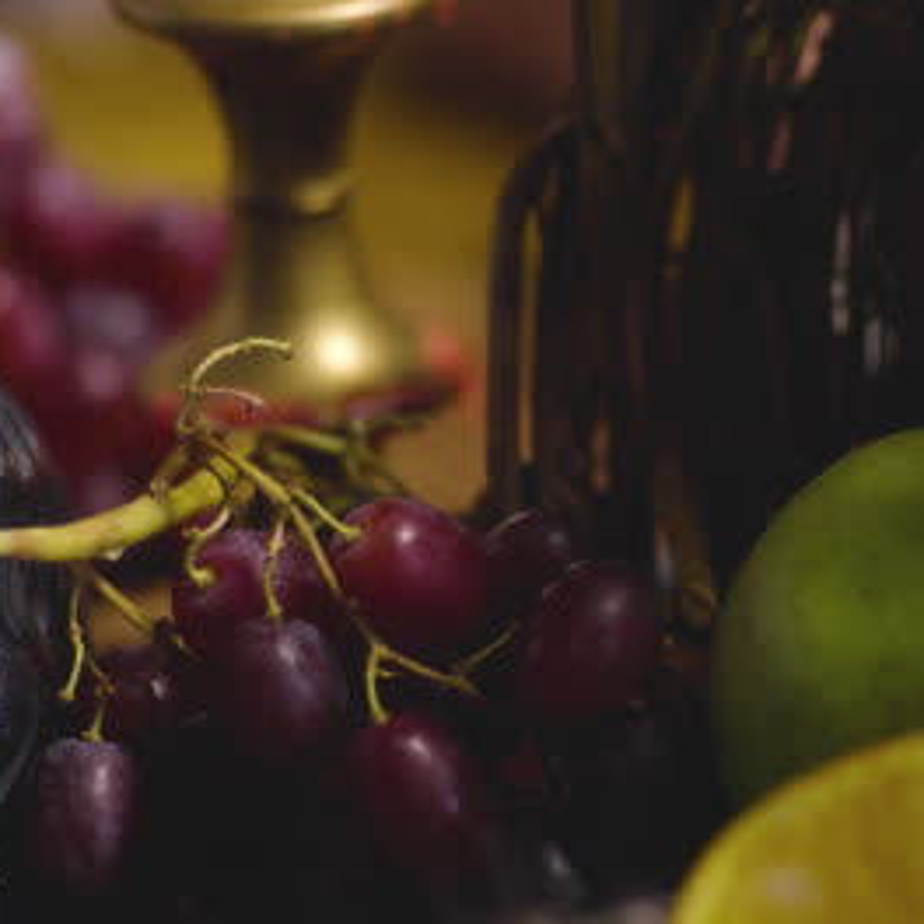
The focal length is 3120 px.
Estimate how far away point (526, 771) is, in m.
0.411
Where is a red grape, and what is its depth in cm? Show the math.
Pixel: (418, 796)
Edges: (379, 726), (463, 876)
Span in pixels = sqrt((463 - 379)^2 + (876 - 726)^2) = 172 px
Physical span ≈ 2.1 cm
Distance = focal length * physical span / span in pixels = 3120 * 2.1 / 172 = 38.1 cm
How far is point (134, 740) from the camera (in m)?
0.408
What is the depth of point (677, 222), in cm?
47.9
